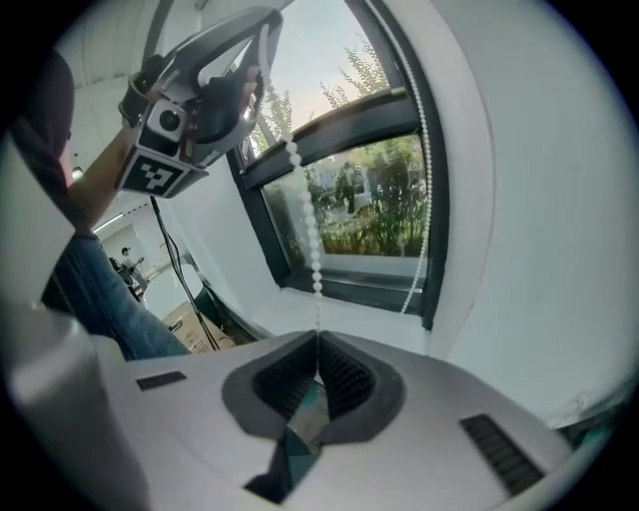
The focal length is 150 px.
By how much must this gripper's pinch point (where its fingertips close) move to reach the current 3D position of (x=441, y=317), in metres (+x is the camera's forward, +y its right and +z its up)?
(0.209, 0.322, -0.108)

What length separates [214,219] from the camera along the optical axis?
561 millimetres

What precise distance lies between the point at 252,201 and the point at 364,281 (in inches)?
26.41

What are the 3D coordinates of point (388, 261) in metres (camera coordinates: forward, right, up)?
(0.651, 0.308, -0.025)

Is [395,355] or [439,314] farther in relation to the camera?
[439,314]

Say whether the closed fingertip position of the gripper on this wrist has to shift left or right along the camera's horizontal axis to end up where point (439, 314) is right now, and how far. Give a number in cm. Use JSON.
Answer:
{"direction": "right", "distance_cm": 33.5}

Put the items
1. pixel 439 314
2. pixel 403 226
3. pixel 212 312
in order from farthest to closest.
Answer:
pixel 212 312 → pixel 403 226 → pixel 439 314

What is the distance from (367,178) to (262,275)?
683mm

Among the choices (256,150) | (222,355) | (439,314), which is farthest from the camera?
(256,150)

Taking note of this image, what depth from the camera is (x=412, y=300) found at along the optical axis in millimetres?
504

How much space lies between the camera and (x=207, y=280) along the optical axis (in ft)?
3.98

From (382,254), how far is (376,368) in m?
0.65

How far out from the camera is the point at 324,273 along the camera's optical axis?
83.1 centimetres

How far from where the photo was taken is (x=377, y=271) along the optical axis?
0.71 m

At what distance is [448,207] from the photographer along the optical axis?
0.25 m

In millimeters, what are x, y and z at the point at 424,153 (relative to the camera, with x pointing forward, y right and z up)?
(311, 279, 279)

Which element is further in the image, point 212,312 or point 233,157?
point 212,312

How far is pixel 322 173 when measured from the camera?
23.88 inches

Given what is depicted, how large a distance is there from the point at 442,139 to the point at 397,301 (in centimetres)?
52.2

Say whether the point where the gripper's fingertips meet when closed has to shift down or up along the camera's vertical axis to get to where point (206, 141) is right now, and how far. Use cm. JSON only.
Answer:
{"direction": "up", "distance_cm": 14.1}

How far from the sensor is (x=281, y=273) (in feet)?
2.81

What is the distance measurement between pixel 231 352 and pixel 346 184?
642mm

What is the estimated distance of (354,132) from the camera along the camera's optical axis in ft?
1.05

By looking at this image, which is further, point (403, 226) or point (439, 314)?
point (403, 226)

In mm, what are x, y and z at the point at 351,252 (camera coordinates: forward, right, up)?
(743, 153, 22)

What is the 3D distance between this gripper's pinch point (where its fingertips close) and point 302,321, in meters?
0.57

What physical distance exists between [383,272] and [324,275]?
309 millimetres
